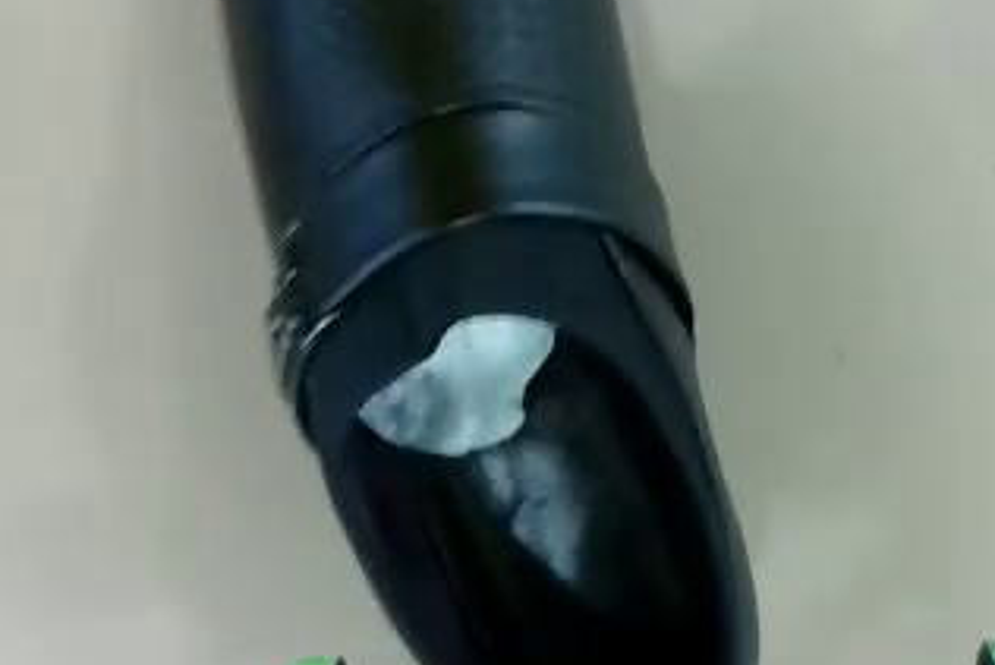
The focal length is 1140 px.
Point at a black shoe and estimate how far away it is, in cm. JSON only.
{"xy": [483, 310], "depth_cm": 17.8}
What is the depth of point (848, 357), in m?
0.281
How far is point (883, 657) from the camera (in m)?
0.304
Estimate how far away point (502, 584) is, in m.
0.195
